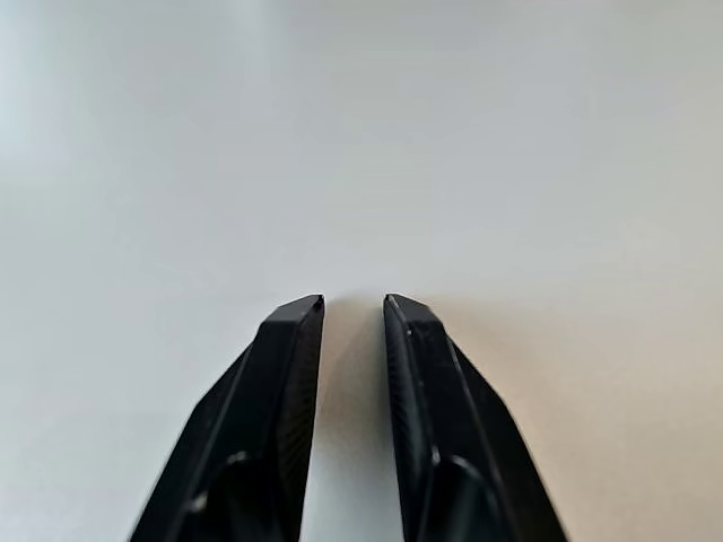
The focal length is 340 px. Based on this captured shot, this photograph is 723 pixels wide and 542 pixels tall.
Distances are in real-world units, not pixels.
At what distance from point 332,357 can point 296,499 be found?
37mm

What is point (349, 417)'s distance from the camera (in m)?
0.089

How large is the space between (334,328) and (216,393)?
0.138 feet

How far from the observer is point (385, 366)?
0.314ft

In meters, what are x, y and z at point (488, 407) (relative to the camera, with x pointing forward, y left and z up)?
(0.061, -0.022, -0.021)

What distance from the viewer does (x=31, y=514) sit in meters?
0.080

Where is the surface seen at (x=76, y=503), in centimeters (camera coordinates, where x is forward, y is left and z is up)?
(8.1, 6.9, -5.2)

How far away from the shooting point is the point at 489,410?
61 mm

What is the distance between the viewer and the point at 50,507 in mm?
81

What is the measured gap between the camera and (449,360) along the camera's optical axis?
0.065m

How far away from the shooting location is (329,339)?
10.0 centimetres

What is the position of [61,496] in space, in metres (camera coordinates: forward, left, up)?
(0.082, 0.074, -0.051)

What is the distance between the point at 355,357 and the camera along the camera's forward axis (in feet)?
0.319

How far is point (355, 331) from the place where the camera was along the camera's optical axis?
0.101 meters
